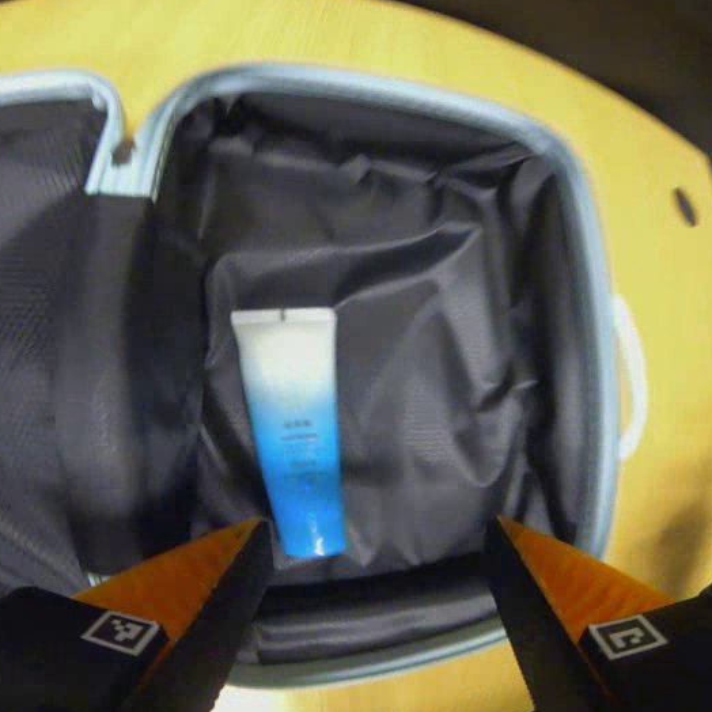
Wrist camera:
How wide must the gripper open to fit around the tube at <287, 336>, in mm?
Around 39 millimetres
